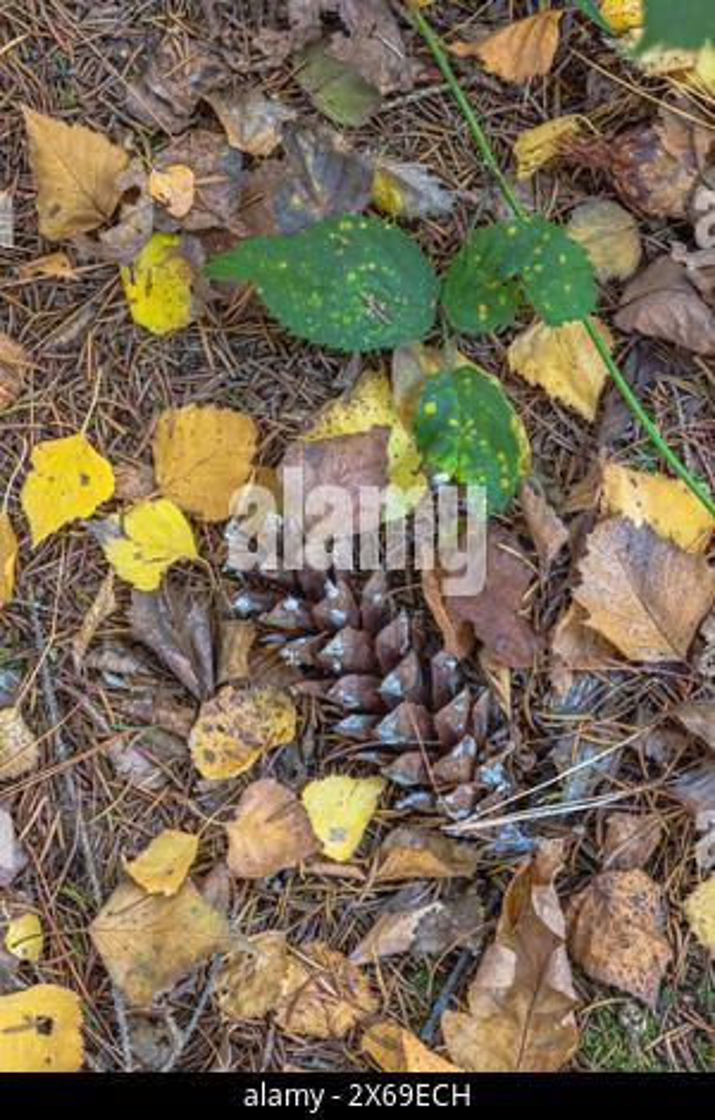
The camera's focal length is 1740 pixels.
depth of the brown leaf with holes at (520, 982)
19.6 in

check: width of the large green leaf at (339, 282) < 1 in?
no

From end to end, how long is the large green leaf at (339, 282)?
2.7 in

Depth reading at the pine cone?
20.1 in

